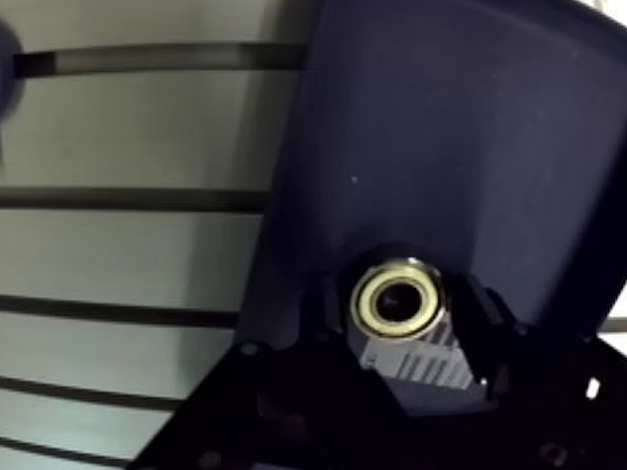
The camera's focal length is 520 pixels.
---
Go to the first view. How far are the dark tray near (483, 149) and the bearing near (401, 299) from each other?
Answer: 59 mm
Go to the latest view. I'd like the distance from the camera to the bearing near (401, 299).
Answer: 178 mm
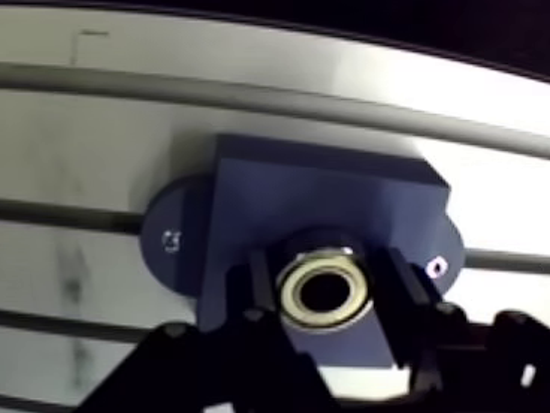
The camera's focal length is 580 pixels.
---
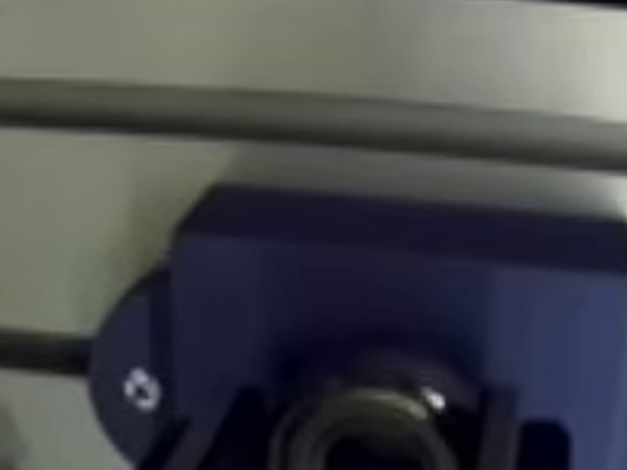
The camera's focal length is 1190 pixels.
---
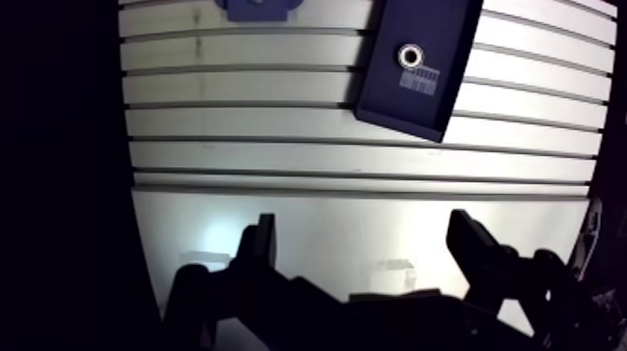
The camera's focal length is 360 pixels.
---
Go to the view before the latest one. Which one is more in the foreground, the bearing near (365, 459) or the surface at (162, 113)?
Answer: The bearing near (365, 459)
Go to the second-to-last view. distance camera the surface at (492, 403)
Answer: 172 mm
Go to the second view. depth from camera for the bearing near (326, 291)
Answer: 182 mm
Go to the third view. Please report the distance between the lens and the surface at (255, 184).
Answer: 210 mm
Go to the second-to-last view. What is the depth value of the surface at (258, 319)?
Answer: 192 mm
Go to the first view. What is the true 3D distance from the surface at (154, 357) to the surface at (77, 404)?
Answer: 58 mm
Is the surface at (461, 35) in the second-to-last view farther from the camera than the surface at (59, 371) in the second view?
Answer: No
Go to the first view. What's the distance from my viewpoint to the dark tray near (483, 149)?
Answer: 161 mm
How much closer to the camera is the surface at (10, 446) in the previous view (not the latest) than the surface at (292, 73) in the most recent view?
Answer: 218 mm
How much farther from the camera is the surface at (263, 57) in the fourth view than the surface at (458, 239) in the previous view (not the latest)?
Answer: 262 mm
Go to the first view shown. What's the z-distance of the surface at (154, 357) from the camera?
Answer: 206 mm
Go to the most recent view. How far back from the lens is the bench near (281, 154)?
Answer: 502 mm
